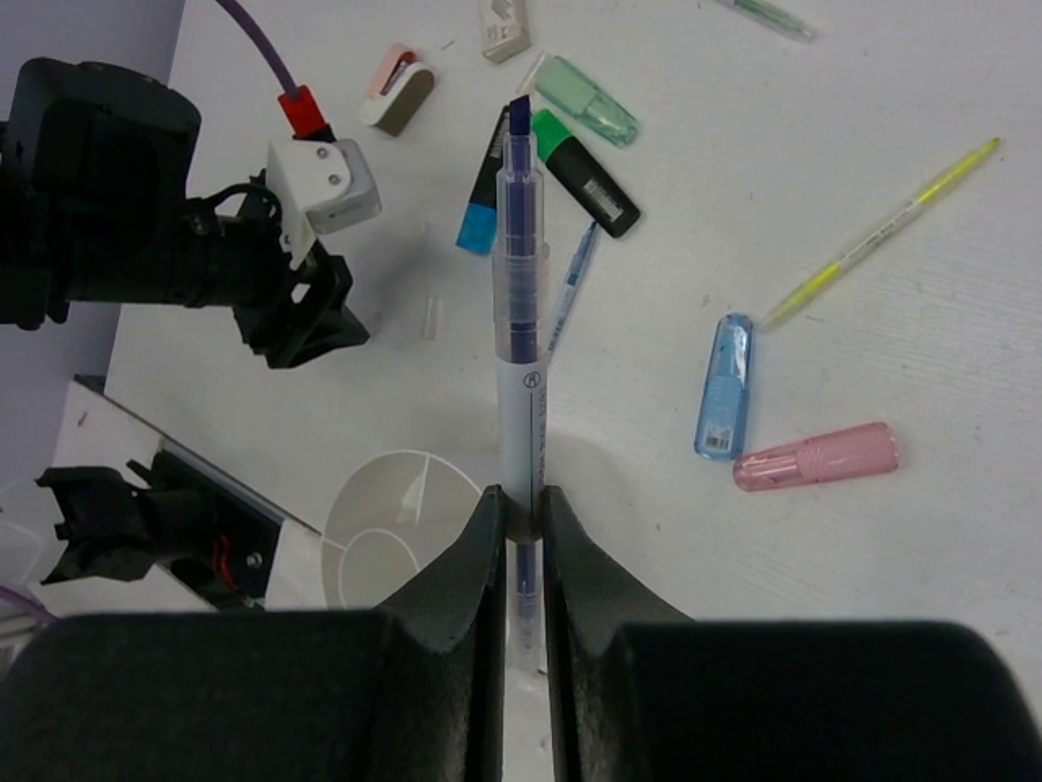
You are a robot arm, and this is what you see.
<question>Is the yellow pen seen at [888, 228]'s pixel column index in the image higher than the pale green highlighter seen at [590, 101]'s?
Options: no | yes</question>
<answer>yes</answer>
<question>If the robot grabbed at the view's centre and missed the white dish seen at [350, 514], on which side of the white dish seen at [350, 514] did that attempt land, left or right?
Options: left | right</question>
<answer>right</answer>
<question>After a vertical flip of this frame, where would the yellow pen seen at [888, 228] appear: left or right?
Options: right | left</question>
<answer>right</answer>
<question>If the photo is cropped starting at the lower edge, would the yellow pen seen at [888, 228] be removed before the pale green highlighter seen at [590, 101]?
Options: no | yes</question>
<answer>yes</answer>
<question>If a background remover erased everything farther away than the nearer of the blue pen seen at [518, 310] and the yellow pen seen at [888, 228], would the blue pen seen at [518, 310] survive?
Options: no | yes</question>
<answer>yes</answer>
<question>Between the pink highlighter seen at [814, 456] and the pale green highlighter seen at [590, 101], which would min() with key set to pixel x return, the pale green highlighter seen at [590, 101] or the pink highlighter seen at [814, 456]?
Options: the pink highlighter | the pale green highlighter</question>
<answer>the pale green highlighter</answer>
